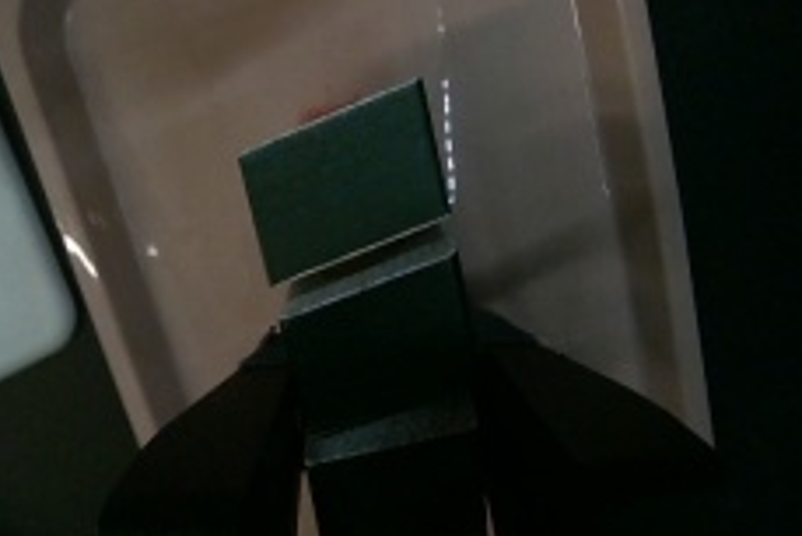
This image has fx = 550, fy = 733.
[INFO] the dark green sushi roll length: 3 cm
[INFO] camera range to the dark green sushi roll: 10 cm
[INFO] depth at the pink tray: 16 cm
